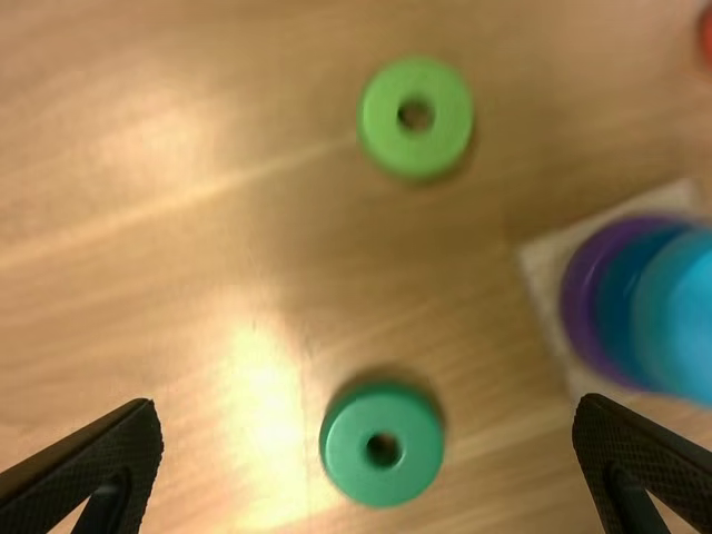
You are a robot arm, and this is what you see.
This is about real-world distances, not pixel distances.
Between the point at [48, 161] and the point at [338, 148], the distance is 14 centimetres.
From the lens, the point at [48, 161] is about 20 centimetres away.
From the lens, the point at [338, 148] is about 21 centimetres away.
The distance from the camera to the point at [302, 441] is 21 centimetres.
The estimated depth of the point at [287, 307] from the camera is 21 centimetres.
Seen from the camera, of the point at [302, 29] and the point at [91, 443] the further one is the point at [302, 29].
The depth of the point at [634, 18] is 21 centimetres.
